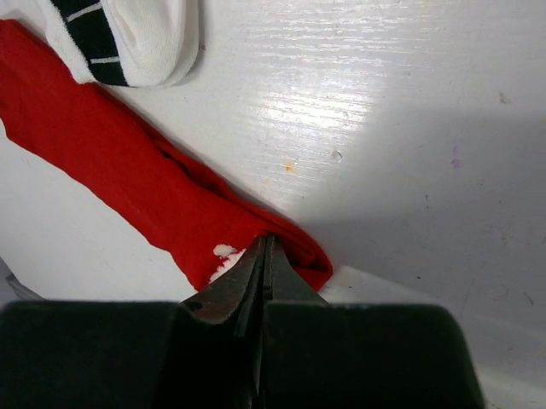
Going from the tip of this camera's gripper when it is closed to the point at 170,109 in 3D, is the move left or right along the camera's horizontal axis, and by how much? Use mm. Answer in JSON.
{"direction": "left", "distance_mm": 43}

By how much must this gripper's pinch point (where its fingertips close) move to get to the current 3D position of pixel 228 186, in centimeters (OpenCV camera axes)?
(-1.8, -2.6, 0.5)

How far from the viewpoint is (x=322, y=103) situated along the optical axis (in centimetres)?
11.0

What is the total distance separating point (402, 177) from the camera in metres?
0.109

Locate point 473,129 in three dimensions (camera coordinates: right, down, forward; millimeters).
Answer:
(53, -20, 91)

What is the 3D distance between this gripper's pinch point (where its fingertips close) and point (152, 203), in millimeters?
68

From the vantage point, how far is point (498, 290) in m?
0.112

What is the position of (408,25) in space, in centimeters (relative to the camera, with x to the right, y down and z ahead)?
(3.3, -4.6, 8.6)

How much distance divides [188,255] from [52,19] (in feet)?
0.396

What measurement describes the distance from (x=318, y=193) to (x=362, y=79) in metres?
0.046

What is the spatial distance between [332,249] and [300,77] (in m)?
0.070

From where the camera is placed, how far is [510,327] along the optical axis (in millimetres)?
118

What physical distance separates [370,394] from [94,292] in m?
0.398

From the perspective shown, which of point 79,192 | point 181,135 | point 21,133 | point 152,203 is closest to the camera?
point 181,135

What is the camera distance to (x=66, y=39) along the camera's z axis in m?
0.140

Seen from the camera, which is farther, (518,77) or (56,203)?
(56,203)

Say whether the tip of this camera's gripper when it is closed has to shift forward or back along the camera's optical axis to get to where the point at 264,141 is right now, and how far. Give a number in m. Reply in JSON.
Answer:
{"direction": "back", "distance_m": 0.019}

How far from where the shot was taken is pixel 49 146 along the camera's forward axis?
0.662 ft

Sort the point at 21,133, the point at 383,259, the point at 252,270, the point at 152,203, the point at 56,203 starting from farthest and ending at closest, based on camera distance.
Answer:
the point at 56,203, the point at 21,133, the point at 152,203, the point at 383,259, the point at 252,270

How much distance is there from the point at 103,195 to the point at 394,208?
0.165 meters

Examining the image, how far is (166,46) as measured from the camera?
0.116 m

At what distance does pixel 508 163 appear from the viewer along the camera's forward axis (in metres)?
0.091

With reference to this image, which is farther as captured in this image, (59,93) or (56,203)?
(56,203)

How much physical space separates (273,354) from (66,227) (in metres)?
0.326

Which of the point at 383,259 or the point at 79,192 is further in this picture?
the point at 79,192

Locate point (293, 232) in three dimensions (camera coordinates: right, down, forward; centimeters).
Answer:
(0.6, 1.3, 14.3)

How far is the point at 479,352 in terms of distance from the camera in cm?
13.1
